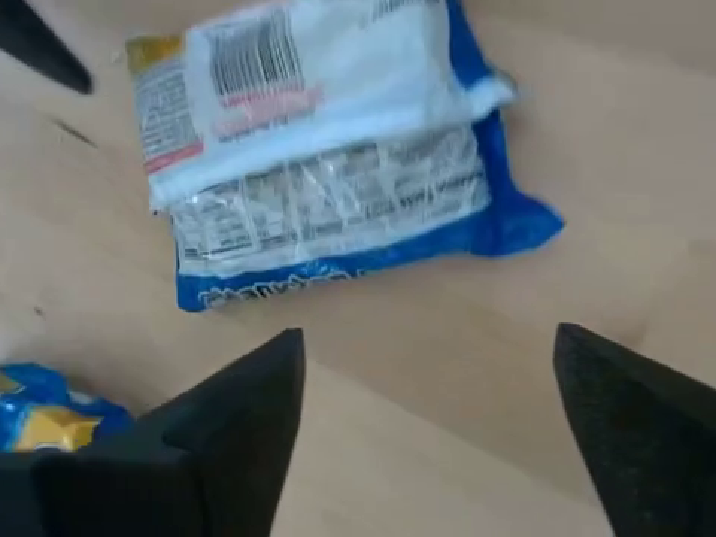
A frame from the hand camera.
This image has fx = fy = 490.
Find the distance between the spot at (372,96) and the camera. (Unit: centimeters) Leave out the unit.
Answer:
15.5
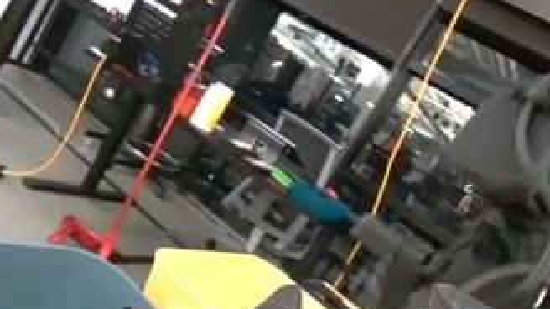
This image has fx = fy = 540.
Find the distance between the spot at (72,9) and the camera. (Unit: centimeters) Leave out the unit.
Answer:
388.4
